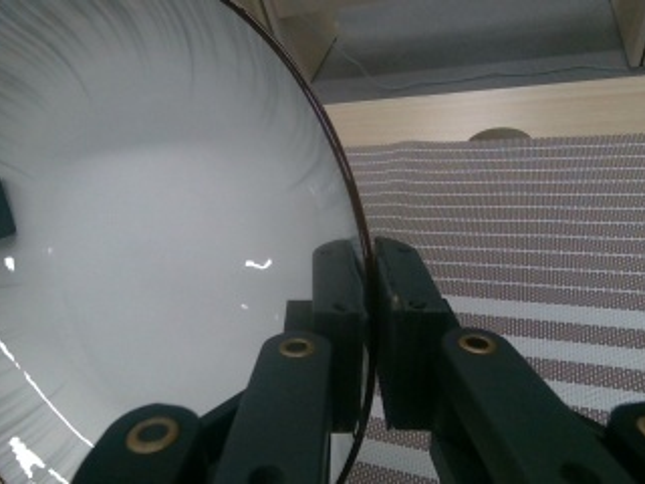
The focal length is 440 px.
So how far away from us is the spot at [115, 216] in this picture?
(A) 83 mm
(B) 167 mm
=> B
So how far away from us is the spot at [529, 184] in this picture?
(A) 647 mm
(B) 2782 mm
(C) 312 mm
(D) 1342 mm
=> C
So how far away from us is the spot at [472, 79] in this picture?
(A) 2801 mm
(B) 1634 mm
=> B
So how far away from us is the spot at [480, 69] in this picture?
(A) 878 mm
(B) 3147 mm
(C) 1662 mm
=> C
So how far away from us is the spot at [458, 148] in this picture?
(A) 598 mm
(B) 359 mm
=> B
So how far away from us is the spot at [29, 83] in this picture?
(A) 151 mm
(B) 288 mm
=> A
